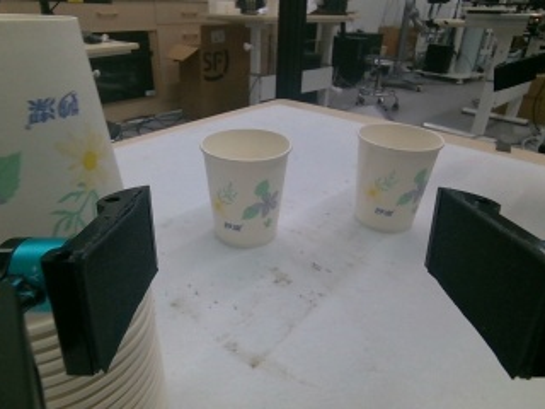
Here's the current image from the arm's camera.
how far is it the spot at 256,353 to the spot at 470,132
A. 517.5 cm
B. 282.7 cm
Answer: B.
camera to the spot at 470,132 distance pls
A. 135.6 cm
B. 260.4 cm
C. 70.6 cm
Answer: B.
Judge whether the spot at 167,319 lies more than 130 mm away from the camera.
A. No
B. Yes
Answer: B.
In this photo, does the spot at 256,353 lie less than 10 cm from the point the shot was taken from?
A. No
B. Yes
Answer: A.
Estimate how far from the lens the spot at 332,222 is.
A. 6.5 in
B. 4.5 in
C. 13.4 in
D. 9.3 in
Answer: C.
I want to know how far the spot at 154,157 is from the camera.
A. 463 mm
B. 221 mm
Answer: A.
